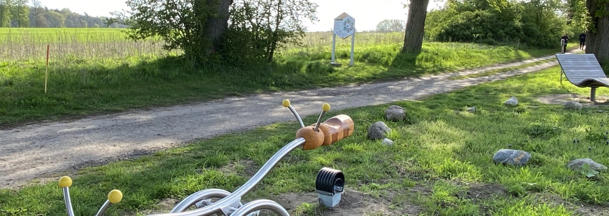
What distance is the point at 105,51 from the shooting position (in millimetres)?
13121

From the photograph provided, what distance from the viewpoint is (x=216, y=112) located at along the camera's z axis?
25.8 feet

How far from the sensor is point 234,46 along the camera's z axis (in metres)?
11.8

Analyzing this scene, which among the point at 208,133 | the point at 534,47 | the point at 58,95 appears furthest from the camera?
the point at 534,47

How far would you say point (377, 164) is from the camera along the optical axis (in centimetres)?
450

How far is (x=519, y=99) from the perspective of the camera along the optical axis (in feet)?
31.8

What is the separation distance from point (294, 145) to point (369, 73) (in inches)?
495

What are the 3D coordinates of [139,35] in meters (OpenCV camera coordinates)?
(-3.85, -1.70, 10.99)

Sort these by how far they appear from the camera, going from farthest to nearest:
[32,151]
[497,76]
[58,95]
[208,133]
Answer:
[497,76] > [58,95] > [208,133] > [32,151]

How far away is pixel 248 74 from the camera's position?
38.2 feet

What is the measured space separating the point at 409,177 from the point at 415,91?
7385 millimetres

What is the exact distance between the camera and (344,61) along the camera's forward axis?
1679 centimetres

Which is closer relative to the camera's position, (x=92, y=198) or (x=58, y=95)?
(x=92, y=198)

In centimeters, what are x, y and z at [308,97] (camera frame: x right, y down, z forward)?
(9, -21, 1003)

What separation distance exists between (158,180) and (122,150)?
1.45m

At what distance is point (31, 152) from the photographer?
506 centimetres

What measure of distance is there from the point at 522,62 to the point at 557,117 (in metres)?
17.0

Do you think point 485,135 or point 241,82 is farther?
point 241,82

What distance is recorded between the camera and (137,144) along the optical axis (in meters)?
5.50

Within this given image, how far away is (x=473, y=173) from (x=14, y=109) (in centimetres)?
672

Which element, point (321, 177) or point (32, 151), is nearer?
point (321, 177)

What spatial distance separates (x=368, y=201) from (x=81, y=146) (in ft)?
11.3

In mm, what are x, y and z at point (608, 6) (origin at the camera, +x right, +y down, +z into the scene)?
(8982, -2986, 14274)
